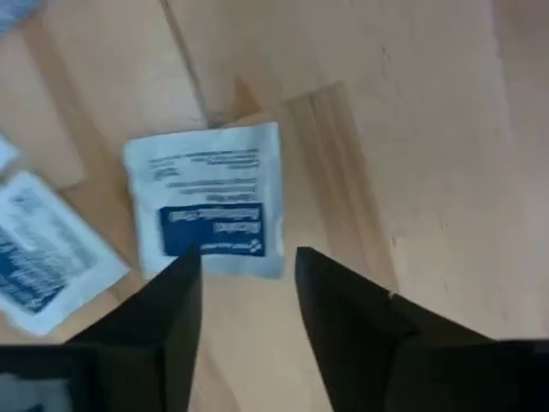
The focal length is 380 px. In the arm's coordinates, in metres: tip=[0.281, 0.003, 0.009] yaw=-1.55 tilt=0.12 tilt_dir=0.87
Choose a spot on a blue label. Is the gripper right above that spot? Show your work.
Blue label: pixel (209, 214)
Going straight down, the gripper lands at: (259, 244)
Gap right in the picture ≈ -0.017 m
Gap up in the picture ≈ 0.010 m
Picture right, in the arm's axes = (cos(yaw), sin(yaw)) = (cos(-1.55), sin(-1.55)) = (0.021, -1.000)
Picture up, in the arm's axes = (-sin(yaw), cos(yaw)) = (1.000, 0.021)
Move = gap right * picture right + gap up * picture up = -0.017 * (0.021, -1.000) + 0.010 * (1.000, 0.021) = (0.010, 0.017) m
New position = tip + move = (0.281, 0.003) + (0.010, 0.017) = (0.291, 0.020) m
Distance to move = sqrt(0.010^2 + 0.017^2) = 0.01972 m
Lined up (within 0.02 m)? 0.01972 < 0.02, so yes
